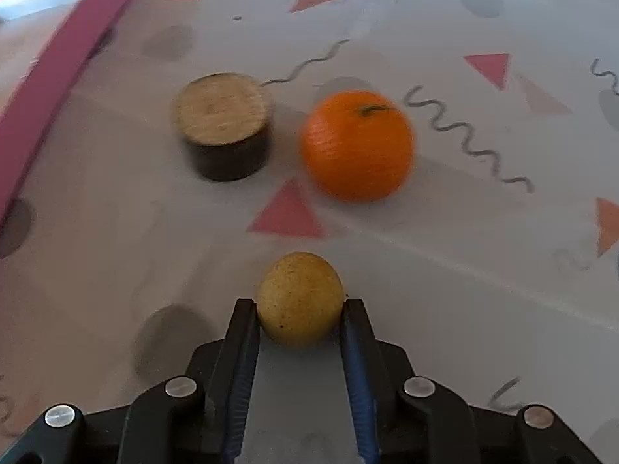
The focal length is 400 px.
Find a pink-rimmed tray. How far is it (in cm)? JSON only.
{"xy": [14, 53], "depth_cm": 21.5}
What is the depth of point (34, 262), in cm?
14.3
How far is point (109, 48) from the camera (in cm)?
20.1
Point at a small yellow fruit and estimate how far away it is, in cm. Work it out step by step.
Position in the image: (301, 291)
Opposite edges: (275, 341), (324, 260)
Size in the image = √((324 - 275)² + (341 - 260)²) = 95 px
Physical size ≈ 2.7 cm
Distance from the camera = focal length × physical size / size in the image = 400 × 2.7 / 95 = 11.4 cm
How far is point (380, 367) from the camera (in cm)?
8.5
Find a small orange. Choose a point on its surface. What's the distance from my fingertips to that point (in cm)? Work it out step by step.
Where the fingertips would meet: pixel (301, 313), depth ≈ 12.9 cm
Small orange: pixel (356, 141), depth ≈ 12.5 cm
Ahead = object depth - fingertip depth = 12.5 - 12.9 = -0.4 cm
Right of the fingertips ≈ 1.7 cm
Down from the fingertips ≈ -5.6 cm
Straight-line distance = √(ahead² + right² + down²) = √((-0.4)² + 1.7² + (-5.6)²) = 5.9 cm
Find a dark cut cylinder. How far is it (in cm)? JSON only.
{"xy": [221, 111], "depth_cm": 14.0}
